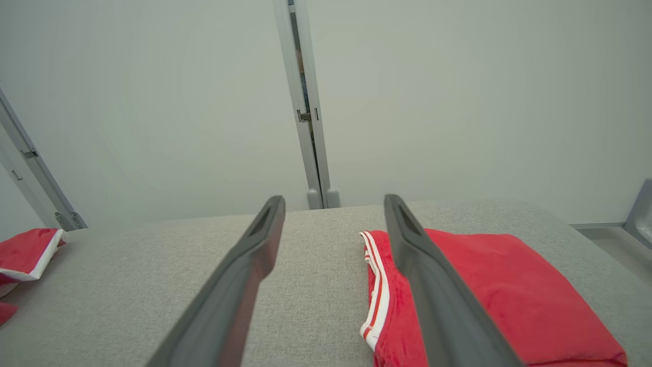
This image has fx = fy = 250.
Of the folded red garment at pixel (489,285) and point (442,152), the lower depth value goes to the folded red garment at pixel (489,285).
Point (472,93) is at a depth of 26.2 inches.
The camera sees point (415,184) at a depth of 31.6 inches.
The photo places point (290,183) at a depth of 33.3 inches.
Between point (169,312) and point (96,96), the one closer to the camera is point (169,312).
Point (84,77) lies at roughly 29.0 inches from the camera.
